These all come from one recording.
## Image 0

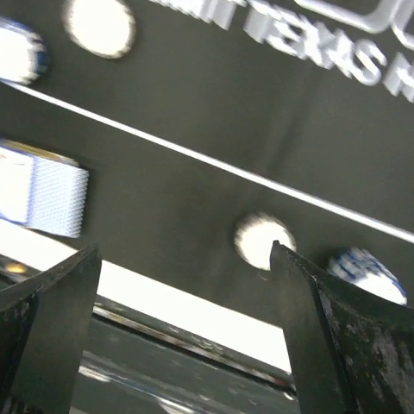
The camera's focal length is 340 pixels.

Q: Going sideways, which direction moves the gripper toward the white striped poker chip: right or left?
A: Left.
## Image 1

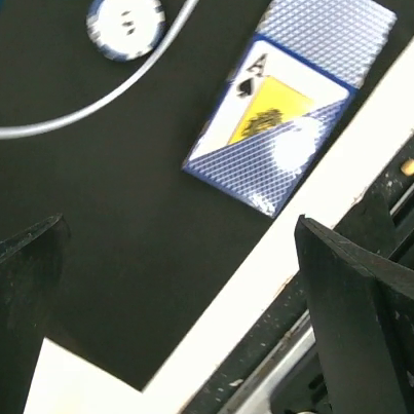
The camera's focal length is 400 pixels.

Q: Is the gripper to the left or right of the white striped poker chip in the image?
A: Right.
